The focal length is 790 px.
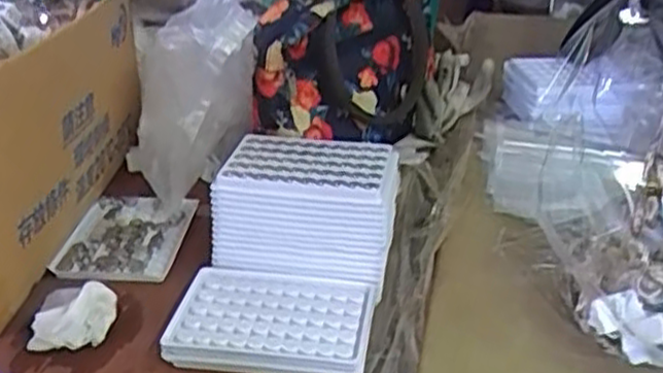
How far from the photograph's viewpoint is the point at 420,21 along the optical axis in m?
0.815

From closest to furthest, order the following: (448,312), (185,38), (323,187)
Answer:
1. (448,312)
2. (323,187)
3. (185,38)

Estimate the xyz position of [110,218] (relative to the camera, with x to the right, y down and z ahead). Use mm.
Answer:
(-187, 27, 670)

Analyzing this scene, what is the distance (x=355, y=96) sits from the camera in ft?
2.356

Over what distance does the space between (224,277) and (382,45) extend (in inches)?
11.63

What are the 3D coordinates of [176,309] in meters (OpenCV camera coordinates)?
(-0.107, 0.085, 0.544)

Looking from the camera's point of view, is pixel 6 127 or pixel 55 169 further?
pixel 55 169

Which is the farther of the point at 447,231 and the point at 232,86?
the point at 232,86

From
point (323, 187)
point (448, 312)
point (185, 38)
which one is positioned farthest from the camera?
point (185, 38)

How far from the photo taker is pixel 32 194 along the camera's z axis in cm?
56.1

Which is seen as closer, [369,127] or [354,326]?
[354,326]

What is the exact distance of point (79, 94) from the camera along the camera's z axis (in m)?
0.625

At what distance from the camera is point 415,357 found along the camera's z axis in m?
0.512

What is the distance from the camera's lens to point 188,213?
2.223 ft

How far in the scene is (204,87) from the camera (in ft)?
2.207

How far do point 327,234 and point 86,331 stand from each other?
0.177m

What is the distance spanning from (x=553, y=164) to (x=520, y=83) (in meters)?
0.141

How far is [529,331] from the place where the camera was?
483 millimetres

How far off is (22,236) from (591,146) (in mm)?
444

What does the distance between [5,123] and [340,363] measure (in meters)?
0.266

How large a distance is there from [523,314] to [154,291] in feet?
0.882

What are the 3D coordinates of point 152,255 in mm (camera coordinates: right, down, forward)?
(-141, 54, 624)

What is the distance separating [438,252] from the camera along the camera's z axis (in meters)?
0.558
